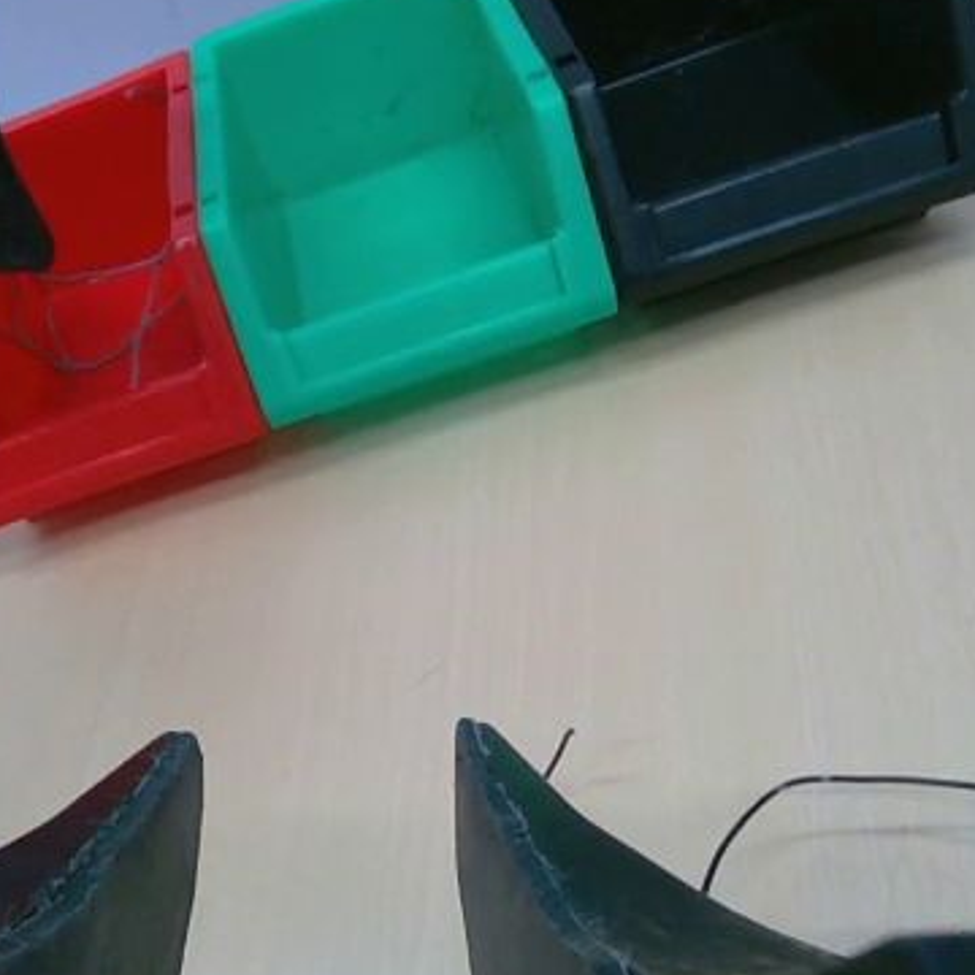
Query: Does the hand's line of travel pass the green plastic bin near (402, 236) at a distance of 5 cm or less?
Result: no
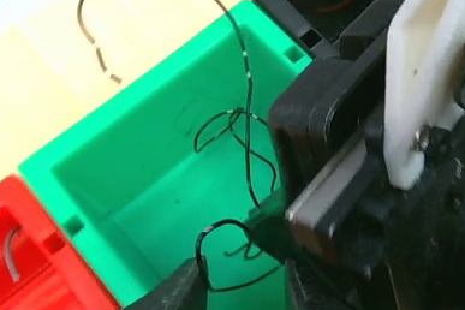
Query: Does the hand's line of travel pass the green plastic bin near (121, 179) at a distance of 4 cm or less?
Result: no
